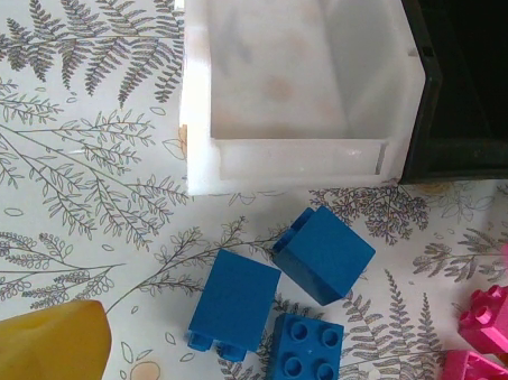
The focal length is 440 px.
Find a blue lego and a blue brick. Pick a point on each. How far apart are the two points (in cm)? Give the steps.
Blue lego: at (239, 292), depth ≈ 20.0 cm
Blue brick: at (304, 364), depth ≈ 20.6 cm
Offset in the image plane ≈ 4.7 cm
Depth offset = 20.6 - 20.0 = 0.6 cm
Straight-line distance = √(offset in the image plane² + depth offset²) = √(4.7² + 0.6²) = 4.7 cm
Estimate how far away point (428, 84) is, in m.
0.239
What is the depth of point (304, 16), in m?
0.327
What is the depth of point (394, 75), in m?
0.249
